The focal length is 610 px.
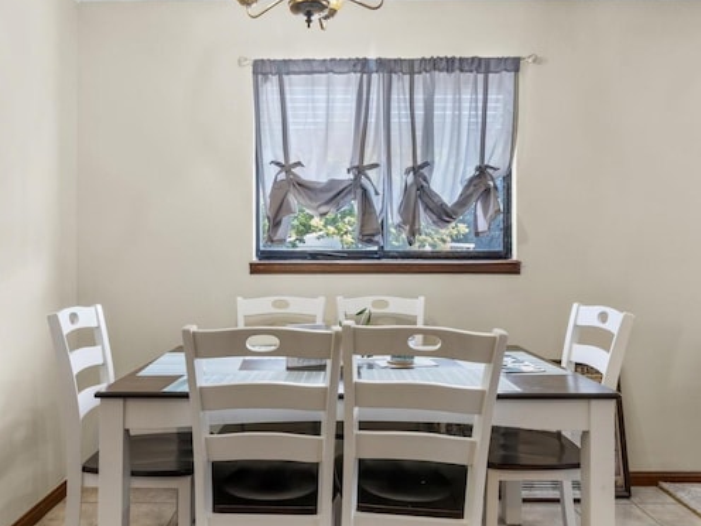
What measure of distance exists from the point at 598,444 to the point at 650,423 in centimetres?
151

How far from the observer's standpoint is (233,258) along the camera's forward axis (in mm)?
3136

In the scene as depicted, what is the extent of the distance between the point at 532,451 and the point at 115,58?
107 inches

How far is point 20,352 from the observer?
262 centimetres

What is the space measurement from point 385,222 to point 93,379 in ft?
5.60

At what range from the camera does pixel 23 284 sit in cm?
264

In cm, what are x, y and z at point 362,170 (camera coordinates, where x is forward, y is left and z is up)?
(309, -6, 47)

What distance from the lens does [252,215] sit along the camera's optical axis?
3.14m

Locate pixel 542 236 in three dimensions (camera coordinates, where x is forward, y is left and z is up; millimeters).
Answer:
(3083, -979, 134)

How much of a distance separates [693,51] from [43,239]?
3300 mm

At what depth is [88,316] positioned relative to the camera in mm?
2338

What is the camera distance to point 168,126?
3144 millimetres

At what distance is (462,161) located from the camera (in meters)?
3.10

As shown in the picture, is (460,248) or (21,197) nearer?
(21,197)

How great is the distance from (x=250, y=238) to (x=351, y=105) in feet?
2.79

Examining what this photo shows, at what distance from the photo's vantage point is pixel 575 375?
205cm

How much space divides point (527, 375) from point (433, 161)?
1396 millimetres

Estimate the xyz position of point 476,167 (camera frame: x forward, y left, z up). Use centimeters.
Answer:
(307, -64, 48)

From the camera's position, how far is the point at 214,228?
314cm
